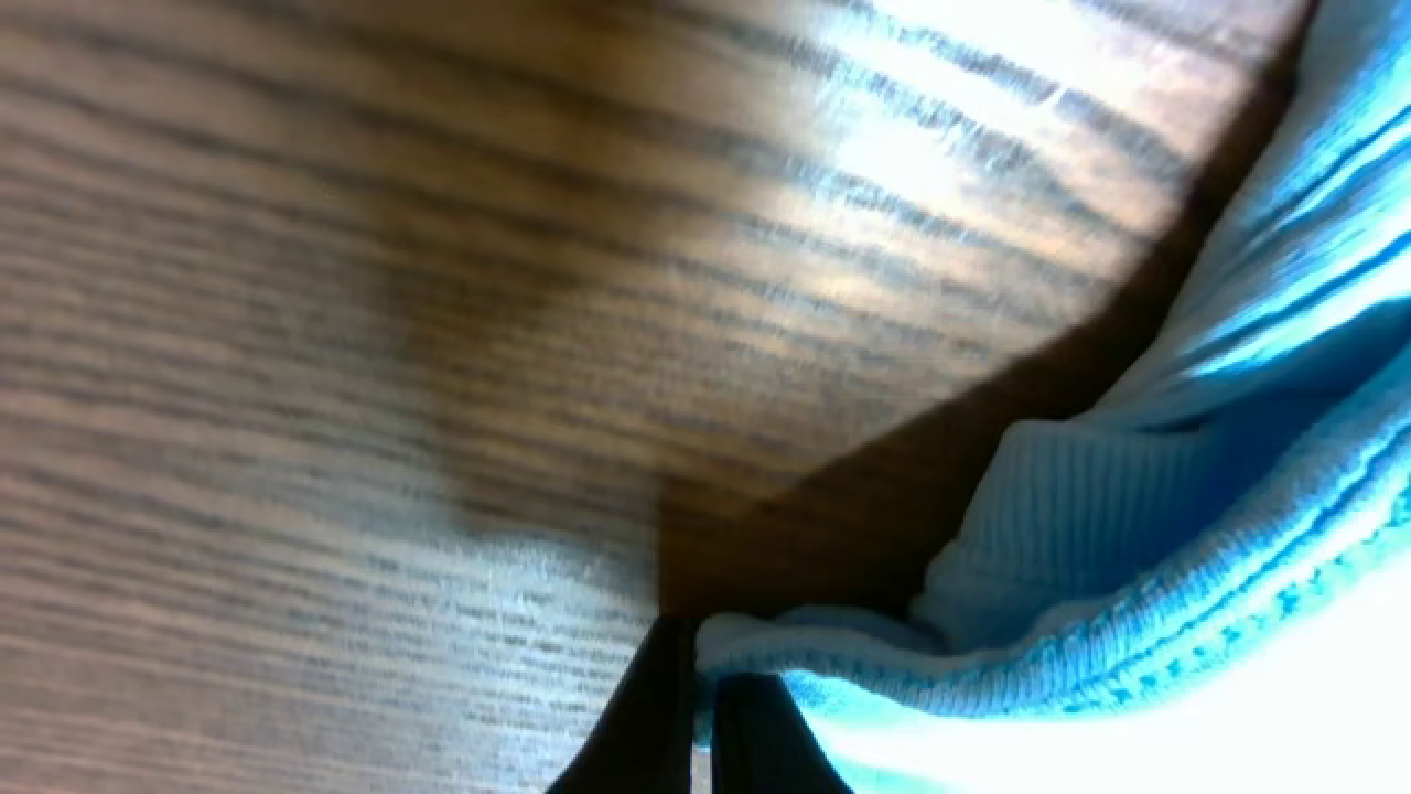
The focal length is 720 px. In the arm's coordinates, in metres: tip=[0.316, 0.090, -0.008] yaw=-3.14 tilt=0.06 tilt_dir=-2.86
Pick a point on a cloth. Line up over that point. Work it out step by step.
Cloth: at (1154, 638)
Where the gripper would land: (700, 634)
Offset right in the picture ≈ 0.047 m
Offset up in the picture ≈ 0.017 m
Picture right, in the arm's axes = (cos(yaw), sin(yaw)) = (cos(-3.14), sin(-3.14)) = (-1.000, -0.002)
Picture up, in the arm's axes = (-sin(yaw), cos(yaw)) = (0.002, -1.000)
Move = offset right * picture right + offset up * picture up = 0.047 * (-1.000, -0.002) + 0.017 * (0.002, -1.000) = (-0.047, -0.017) m
Goal = tip + move = (0.316, 0.090) + (-0.047, -0.017) = (0.269, 0.073) m
Distance to move = sqrt((-0.047)^2 + (-0.017)^2) = 0.050 m
Lined up before moving (within 0.02 m)? 0.050 >= 0.02, so no
